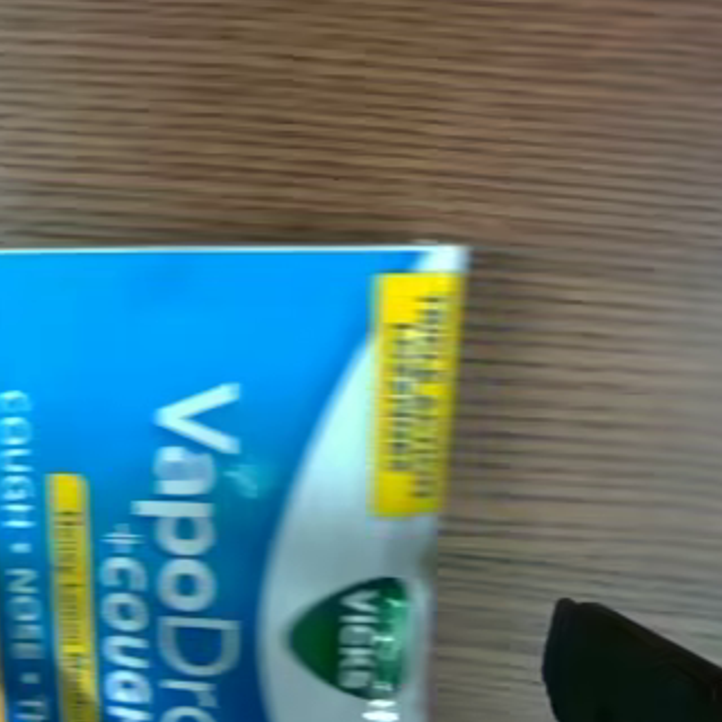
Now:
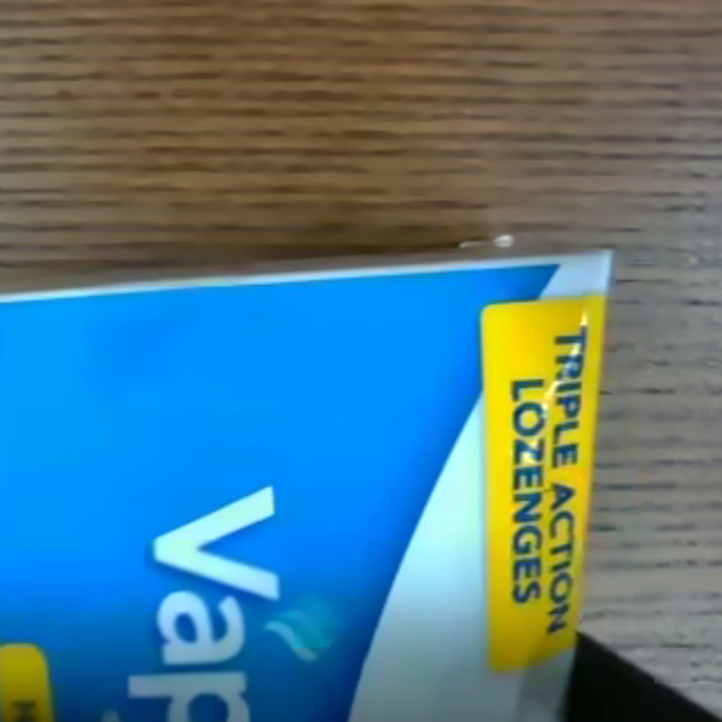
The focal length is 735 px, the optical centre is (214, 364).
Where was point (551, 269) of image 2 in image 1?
[422, 254]
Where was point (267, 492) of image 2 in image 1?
[232, 386]
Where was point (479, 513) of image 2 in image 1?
[366, 409]
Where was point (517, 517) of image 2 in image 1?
[391, 413]
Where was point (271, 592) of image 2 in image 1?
[232, 450]
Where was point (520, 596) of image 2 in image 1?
[391, 467]
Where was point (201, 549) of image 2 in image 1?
[187, 419]
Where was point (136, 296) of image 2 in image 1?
[155, 252]
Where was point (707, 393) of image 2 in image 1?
[570, 369]
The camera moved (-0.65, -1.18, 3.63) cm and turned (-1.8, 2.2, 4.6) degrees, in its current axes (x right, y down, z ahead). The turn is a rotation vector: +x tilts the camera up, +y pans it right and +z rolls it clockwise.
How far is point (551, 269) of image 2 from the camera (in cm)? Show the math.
In image 1: (422, 254)
Lens distortion: small
Without the rotation = (422, 254) rotated by (1.8, -2.2, -4.6) degrees = (383, 216)
Shift in x = 383 - 551 = -168 px
Pixels from centre = 383 - 214 = 169 px
Depth = (focal length × move right - pixels from centre × move ahead) / shift = (735 × (-0.65) - 169 × 3.63) / (-168) = (-477.75 - 613.47) / (-168) = -1091.22 / (-168) = 6.5 cm
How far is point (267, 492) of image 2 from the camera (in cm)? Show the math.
In image 1: (232, 386)
Lens distortion: small
Without the rotation = (232, 386) rotated by (1.8, -2.2, -4.6) degrees = (205, 363)
Shift in y = 363 - 492 = -129 px
Pixels from centre = 363 - 364 = -1 px
Depth = (focal length × move down - pixels from centre × move ahead) / shift = (735 × (-1.18) - (-1) × 3.63) / (-129) = (-867.3 - (-3.63)) / (-129) = -863.67 / (-129) = 6.7 cm
